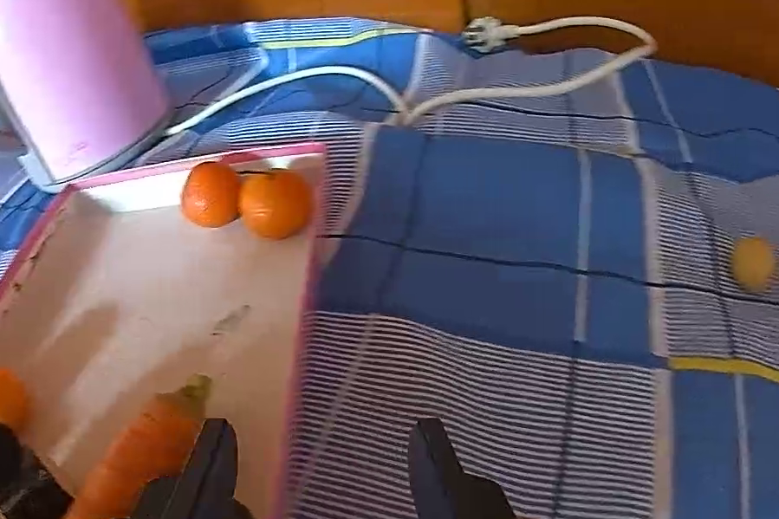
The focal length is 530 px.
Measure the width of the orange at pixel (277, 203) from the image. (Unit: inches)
Around 1.5 inches.

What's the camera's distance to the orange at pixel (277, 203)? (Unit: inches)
Around 10.9 inches.

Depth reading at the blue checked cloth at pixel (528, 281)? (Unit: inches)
Around 9.5 inches.

